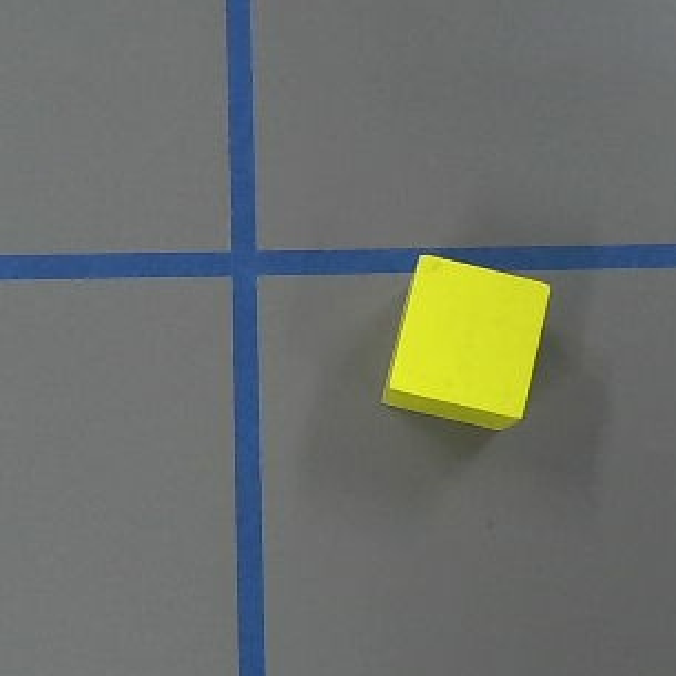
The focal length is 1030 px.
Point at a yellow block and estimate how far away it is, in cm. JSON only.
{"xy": [470, 324], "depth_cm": 36.7}
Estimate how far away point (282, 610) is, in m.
0.402
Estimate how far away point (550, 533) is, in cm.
41.2
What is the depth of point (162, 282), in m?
0.410
